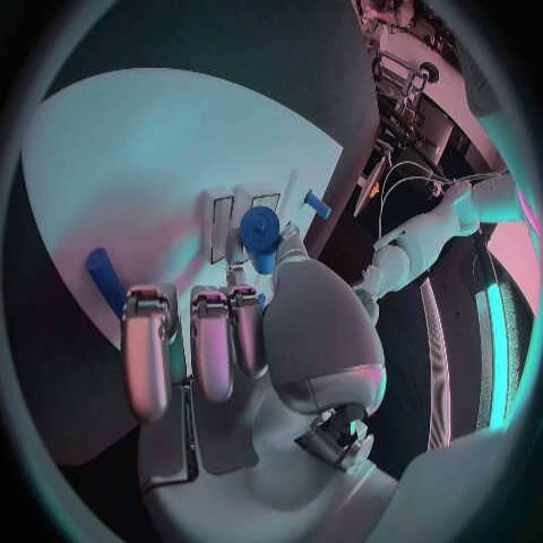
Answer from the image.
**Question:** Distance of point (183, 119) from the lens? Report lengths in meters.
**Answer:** 0.064 m

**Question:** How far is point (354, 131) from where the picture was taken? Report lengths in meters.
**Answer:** 0.249 m

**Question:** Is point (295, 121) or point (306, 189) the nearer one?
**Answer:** Point (295, 121)

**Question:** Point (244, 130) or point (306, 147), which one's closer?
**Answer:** Point (244, 130)

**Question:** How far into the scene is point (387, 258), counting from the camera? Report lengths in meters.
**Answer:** 0.276 m

